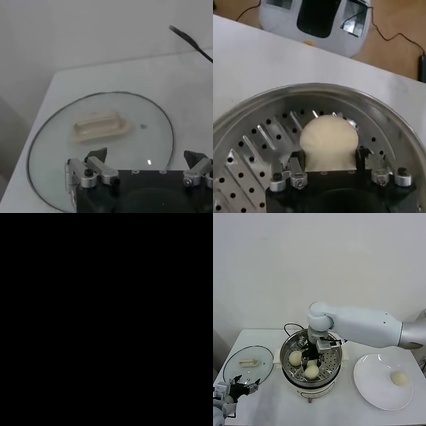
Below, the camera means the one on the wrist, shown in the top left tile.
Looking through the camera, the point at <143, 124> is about 0.378 m away.
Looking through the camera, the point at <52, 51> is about 0.576 m away.
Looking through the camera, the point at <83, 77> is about 0.556 m away.
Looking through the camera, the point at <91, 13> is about 0.506 m away.
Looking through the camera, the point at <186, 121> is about 0.365 m away.
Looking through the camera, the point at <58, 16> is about 0.516 m away.
